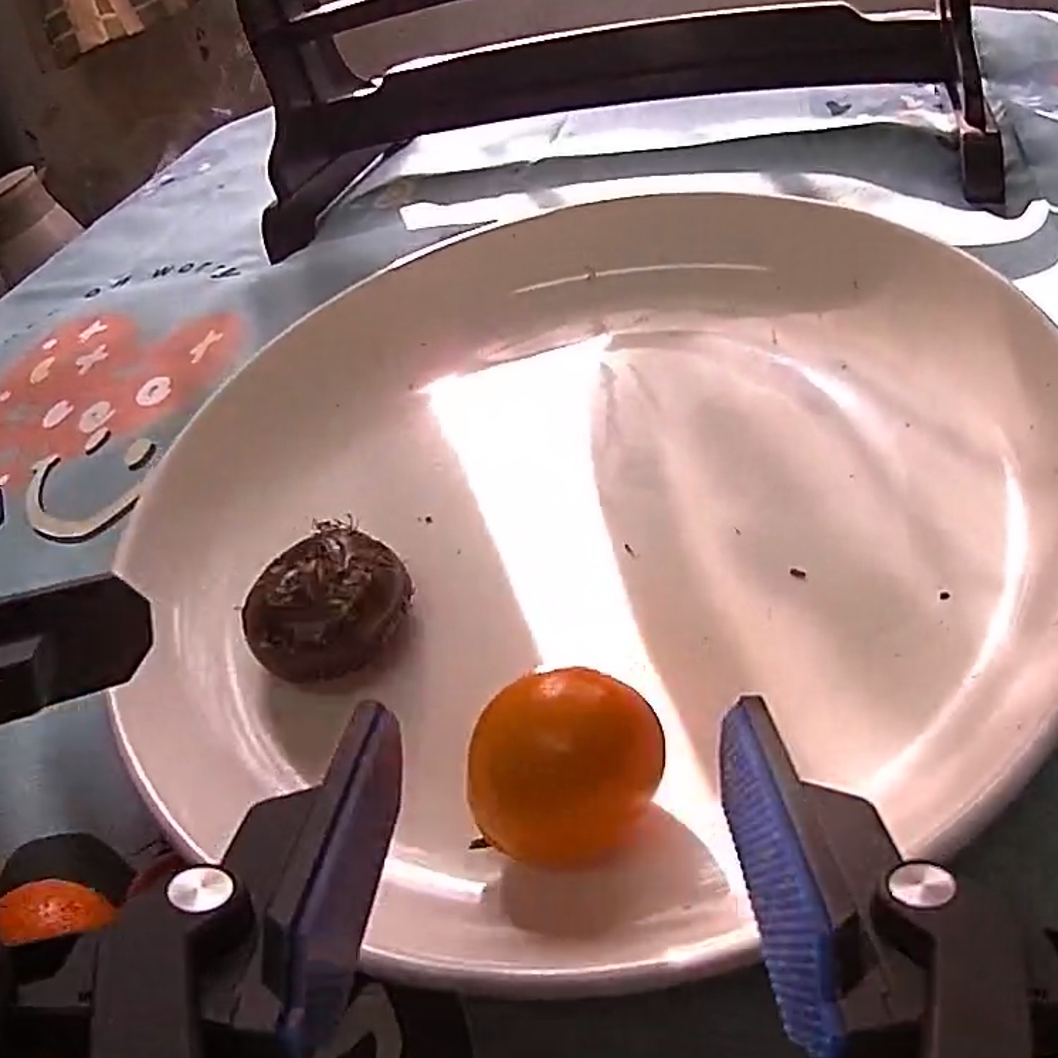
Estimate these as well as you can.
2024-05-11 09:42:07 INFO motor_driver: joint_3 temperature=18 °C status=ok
Input: What is the distance between the camera and the black stand at <620, 43>? Measure in millimeters. Leave out the unit.
Output: 380
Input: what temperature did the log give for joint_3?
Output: the log gives joint_3 a temperature of 18 °C.
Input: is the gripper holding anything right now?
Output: no, its jaws are open and empty
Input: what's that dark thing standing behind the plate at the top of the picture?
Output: a dark rack or stand
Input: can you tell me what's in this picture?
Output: an open gripper with blue pads is reaching over a white plate that has a round orange fruit and a dark brown, round item on it, set on a patterned tablecloth.
